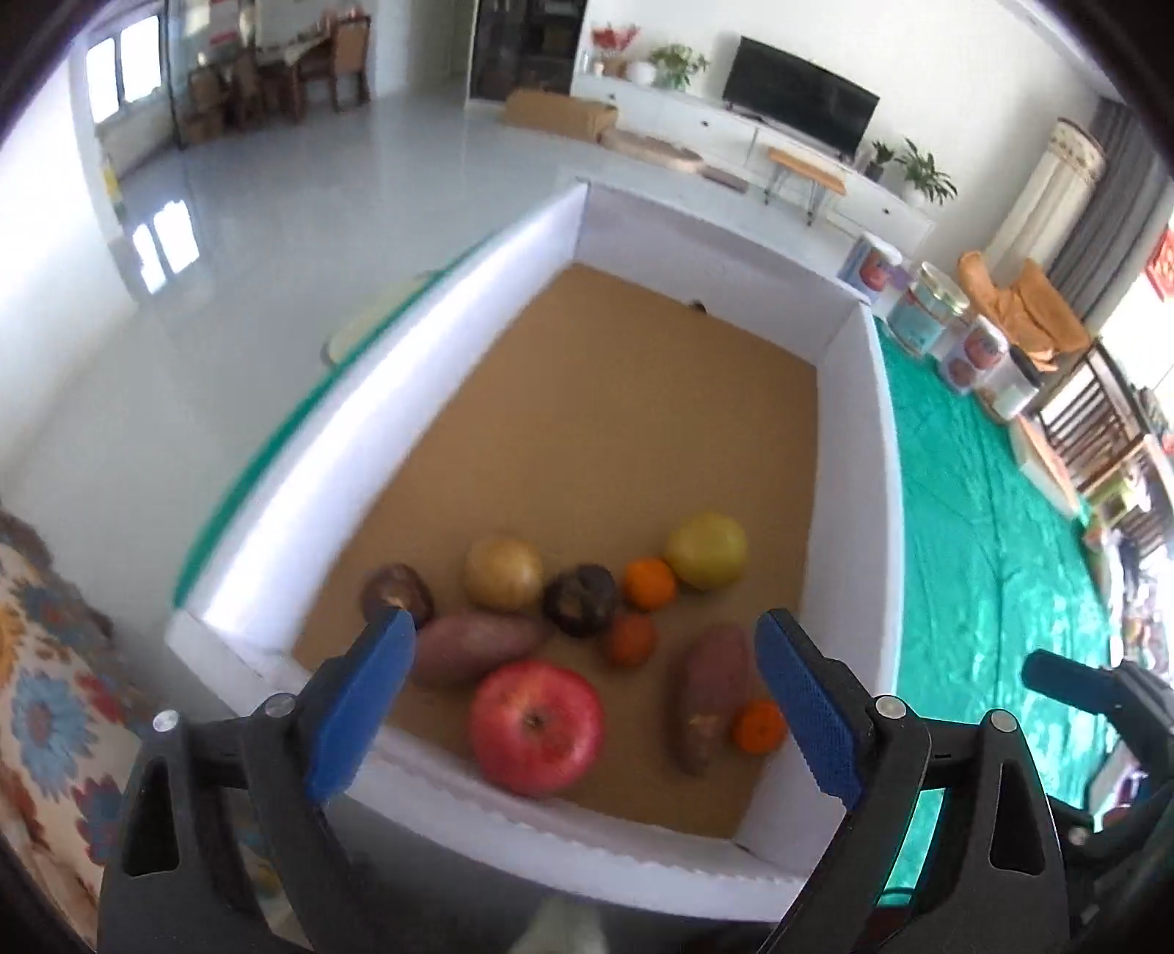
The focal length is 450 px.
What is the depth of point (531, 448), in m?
0.293
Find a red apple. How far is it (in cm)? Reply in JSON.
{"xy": [535, 726], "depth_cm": 16.8}
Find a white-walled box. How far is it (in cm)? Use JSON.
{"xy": [886, 454], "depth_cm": 23.6}
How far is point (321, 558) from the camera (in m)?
0.213
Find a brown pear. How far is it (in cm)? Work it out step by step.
Position in the image: (502, 572)
Endpoints: (463, 574), (545, 574)
Size in pixels = 545 - 463 = 82 px
True size ~ 4.3 cm
Depth = focal length * true size / size in pixels = 450 * 4.3 / 82 = 23.6 cm
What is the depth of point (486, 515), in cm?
26.3
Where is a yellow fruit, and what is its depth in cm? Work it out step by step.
Position in the image: (706, 551)
Endpoints: (676, 576), (741, 528)
Size in pixels = sqrt((741 - 676)**2 + (576 - 528)**2) = 81 px
True size ~ 4.6 cm
Depth = focal length * true size / size in pixels = 450 * 4.6 / 81 = 25.6 cm
